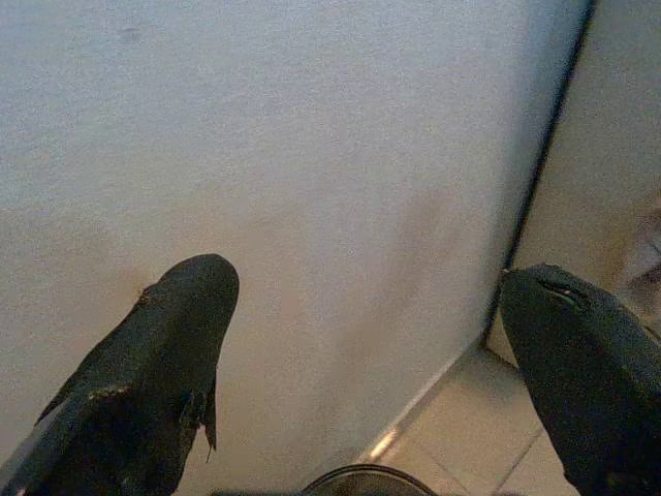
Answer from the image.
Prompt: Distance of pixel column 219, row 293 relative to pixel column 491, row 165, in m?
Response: 0.430 m.

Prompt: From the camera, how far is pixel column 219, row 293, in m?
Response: 0.089 m.

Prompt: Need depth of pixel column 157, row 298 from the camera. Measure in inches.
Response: 3.0 in.

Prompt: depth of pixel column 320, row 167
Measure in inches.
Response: 10.6 in.

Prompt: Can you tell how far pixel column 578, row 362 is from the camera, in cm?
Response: 7.2 cm.

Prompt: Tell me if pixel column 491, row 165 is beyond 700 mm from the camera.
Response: No.

